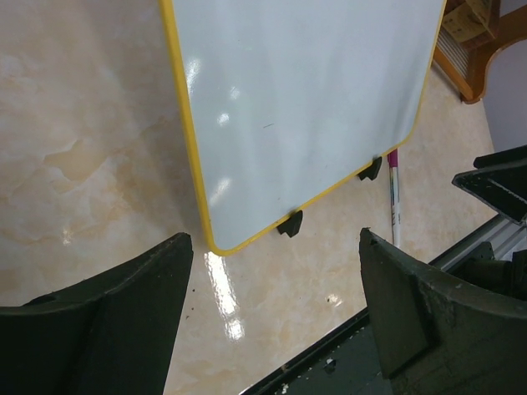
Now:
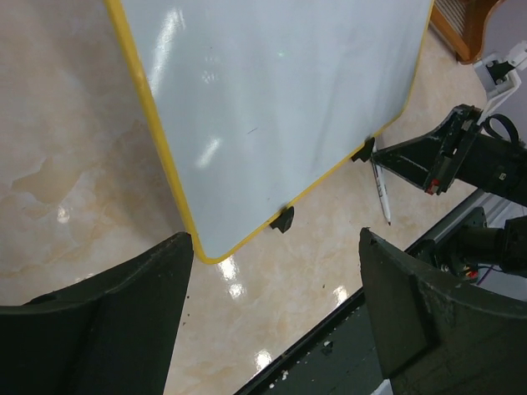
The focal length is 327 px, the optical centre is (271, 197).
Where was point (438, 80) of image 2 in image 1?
[444, 116]
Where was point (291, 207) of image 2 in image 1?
[300, 211]
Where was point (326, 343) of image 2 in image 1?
[328, 361]
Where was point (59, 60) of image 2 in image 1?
[101, 57]
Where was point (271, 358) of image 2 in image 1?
[271, 368]
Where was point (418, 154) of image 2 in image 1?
moved
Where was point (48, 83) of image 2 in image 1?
[89, 75]
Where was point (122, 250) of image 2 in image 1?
[135, 235]
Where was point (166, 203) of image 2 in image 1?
[181, 195]
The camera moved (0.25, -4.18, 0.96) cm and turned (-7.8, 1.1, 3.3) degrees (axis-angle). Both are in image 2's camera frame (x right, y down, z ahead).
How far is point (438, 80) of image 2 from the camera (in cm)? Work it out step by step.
Match in image 1: (444, 116)
Lens distortion: small
Corrected for the turn = (444, 116) rotated by (7.8, -1.1, -3.3) degrees = (437, 58)
Shift in y = 58 - 80 = -22 px
Pixels from centre = 58 - 197 = -139 px
Depth = (focal length × move down - pixels from centre × move ahead) / shift = (327 × (-4.18) - (-139) × 0.96) / (-22) = (-1366.86 - (-133.44)) / (-22) = -1233.42 / (-22) = 56.1 cm
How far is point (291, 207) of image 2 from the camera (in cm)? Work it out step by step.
Match in image 1: (300, 211)
Lens distortion: small
Corrected for the turn = (300, 211) rotated by (7.8, -1.1, -3.3) degrees = (293, 165)
Shift in y = 165 - 207 = -42 px
Pixels from centre = 165 - 197 = -32 px
Depth = (focal length × move down - pixels from centre × move ahead) / shift = (327 × (-4.18) - (-32) × 0.96) / (-42) = (-1366.86 - (-30.72)) / (-42) = -1336.14 / (-42) = 31.8 cm
